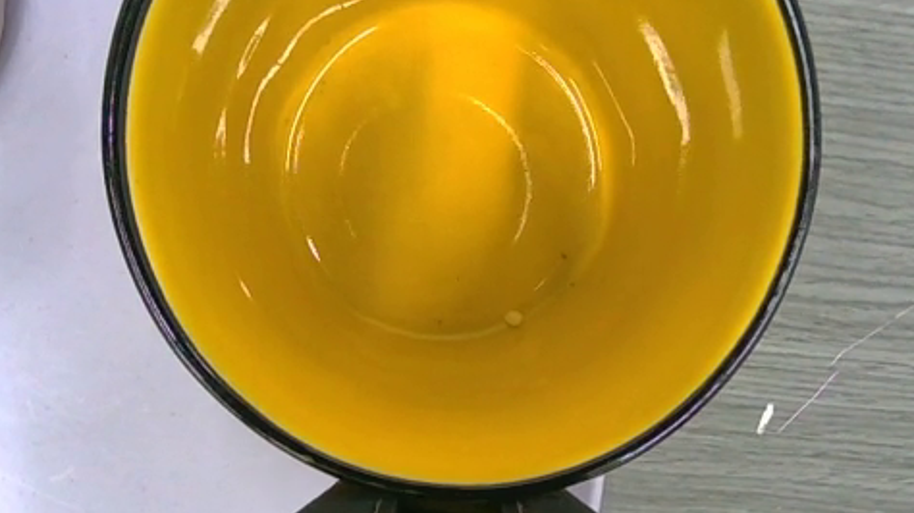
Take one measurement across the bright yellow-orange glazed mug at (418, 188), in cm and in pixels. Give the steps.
True size ≈ 9.3 cm
Edges: (108, 188), (814, 188)
Apparent size = 814 − 108 = 706 px
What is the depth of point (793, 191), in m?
0.101
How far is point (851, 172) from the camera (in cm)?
18.8
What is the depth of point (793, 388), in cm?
19.7
